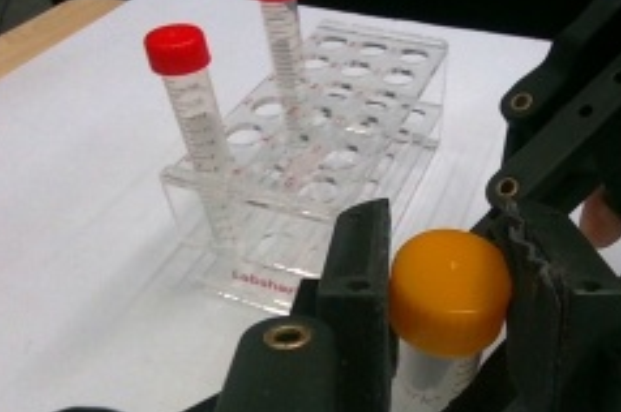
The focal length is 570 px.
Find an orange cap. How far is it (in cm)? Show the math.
Pixel: (450, 275)
Edge pixels: (450, 230), (450, 355)
Span in the image = 355 - 230 = 125 px
Physical span: about 2.0 cm
Depth = focal length * physical span / span in the image = 570 * 2.0 / 125 = 9.1 cm
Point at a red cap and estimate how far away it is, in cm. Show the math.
Pixel: (176, 48)
Edge pixels: (150, 56), (205, 42)
Span in the image = sqrt((205 - 150)^2 + (56 - 42)^2) = 57 px
Physical span: about 1.9 cm
Depth = focal length * physical span / span in the image = 570 * 1.9 / 57 = 19.0 cm
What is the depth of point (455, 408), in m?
0.113
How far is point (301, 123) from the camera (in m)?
0.262
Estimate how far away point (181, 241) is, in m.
0.303
